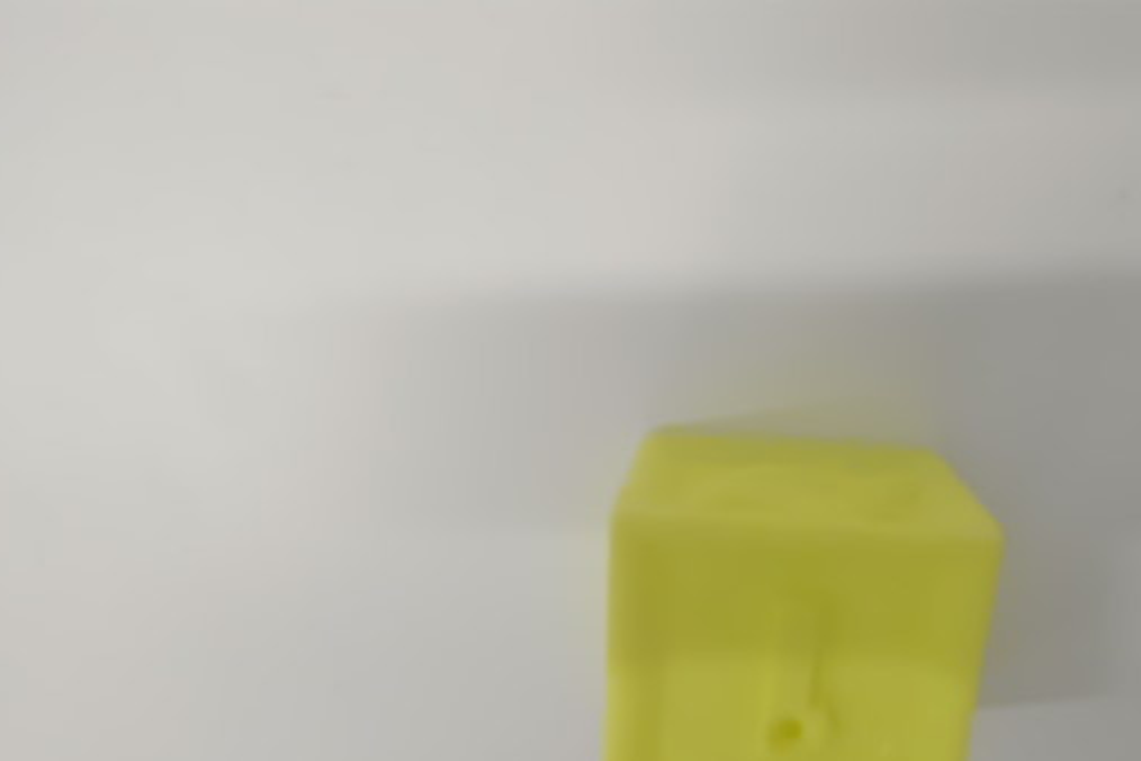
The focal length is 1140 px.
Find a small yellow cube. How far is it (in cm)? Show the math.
Pixel: (806, 584)
Edge pixels: (611, 636), (979, 664)
Size in the image = √((979 - 611)² + (664 - 636)²) = 369 px
Physical size ≈ 5.4 cm
Depth = focal length × physical size / size in the image = 1140 × 5.4 / 369 = 16.7 cm
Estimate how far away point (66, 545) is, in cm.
21.4
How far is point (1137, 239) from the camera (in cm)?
19.6
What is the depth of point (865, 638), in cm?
16.5
